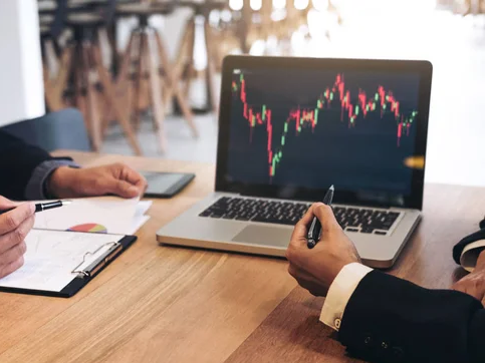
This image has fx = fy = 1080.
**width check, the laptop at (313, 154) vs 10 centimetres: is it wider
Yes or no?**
yes

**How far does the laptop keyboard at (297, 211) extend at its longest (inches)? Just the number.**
10.0

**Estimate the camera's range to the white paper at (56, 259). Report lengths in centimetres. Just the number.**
131.7

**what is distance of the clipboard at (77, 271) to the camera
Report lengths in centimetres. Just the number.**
127.0

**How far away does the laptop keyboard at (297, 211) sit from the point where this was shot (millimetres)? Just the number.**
1442

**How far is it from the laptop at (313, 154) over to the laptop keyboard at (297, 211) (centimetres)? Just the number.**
9.2

